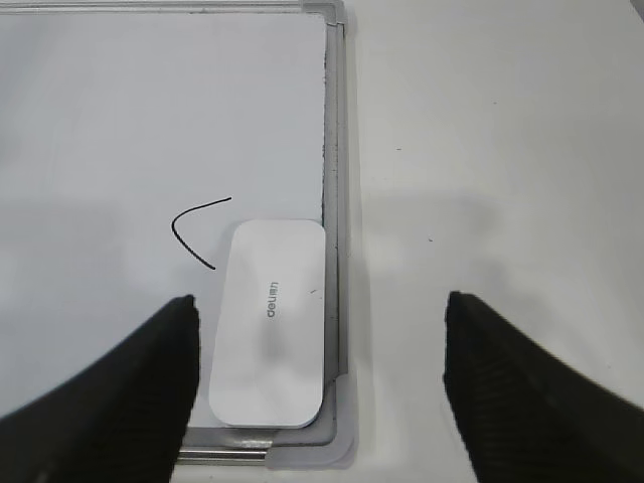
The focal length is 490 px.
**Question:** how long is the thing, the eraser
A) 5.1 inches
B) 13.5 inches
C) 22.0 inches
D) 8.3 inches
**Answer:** A)

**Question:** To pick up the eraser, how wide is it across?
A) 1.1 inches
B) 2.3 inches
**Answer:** B)

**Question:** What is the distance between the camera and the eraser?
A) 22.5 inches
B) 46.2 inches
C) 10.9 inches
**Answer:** C)

